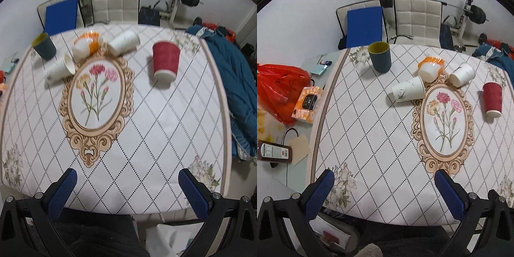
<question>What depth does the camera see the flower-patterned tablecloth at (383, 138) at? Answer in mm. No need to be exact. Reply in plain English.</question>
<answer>The distance from the camera to the flower-patterned tablecloth at (383, 138) is 354 millimeters.</answer>
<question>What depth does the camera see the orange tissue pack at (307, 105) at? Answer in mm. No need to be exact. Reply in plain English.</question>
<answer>The distance from the camera to the orange tissue pack at (307, 105) is 367 millimeters.</answer>
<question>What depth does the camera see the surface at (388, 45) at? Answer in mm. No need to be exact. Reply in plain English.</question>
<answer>The distance from the camera to the surface at (388, 45) is 326 millimeters.</answer>
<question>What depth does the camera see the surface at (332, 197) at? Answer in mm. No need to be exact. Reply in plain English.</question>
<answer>The distance from the camera to the surface at (332, 197) is 323 millimeters.</answer>
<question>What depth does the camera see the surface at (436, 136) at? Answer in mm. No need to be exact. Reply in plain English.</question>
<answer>The distance from the camera to the surface at (436, 136) is 335 millimeters.</answer>
